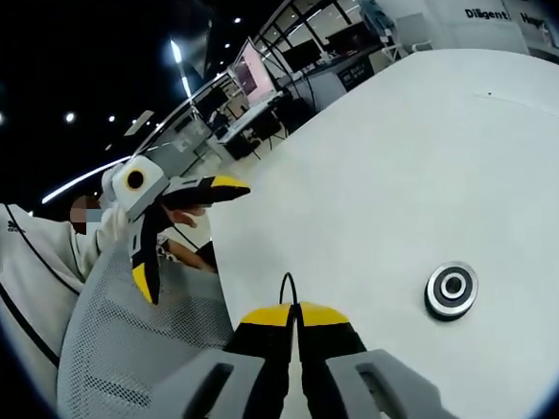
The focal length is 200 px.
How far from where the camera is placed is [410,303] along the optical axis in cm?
12.3

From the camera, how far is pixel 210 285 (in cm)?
28.9

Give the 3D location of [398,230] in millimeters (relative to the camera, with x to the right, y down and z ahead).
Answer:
(117, 21, 176)

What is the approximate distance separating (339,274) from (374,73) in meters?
2.375

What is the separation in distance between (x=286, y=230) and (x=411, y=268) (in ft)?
0.585

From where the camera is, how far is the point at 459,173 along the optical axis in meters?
0.160

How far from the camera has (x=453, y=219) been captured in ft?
0.458

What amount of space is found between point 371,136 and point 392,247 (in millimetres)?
231

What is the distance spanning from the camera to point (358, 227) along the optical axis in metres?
0.212

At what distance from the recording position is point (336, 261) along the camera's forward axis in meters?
0.200

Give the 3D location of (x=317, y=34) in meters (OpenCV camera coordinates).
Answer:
(0.705, -3.475, 2.845)

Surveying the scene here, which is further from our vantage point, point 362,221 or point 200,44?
point 200,44

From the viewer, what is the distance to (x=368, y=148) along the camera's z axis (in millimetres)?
301

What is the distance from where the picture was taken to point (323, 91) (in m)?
1.912

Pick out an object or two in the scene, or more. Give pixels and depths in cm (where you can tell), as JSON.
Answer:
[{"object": "wheel", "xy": [452, 290], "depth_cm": 9.3}, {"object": "ring", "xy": [289, 290]}]

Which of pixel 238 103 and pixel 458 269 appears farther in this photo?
pixel 238 103

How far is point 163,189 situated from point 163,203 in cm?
2.2
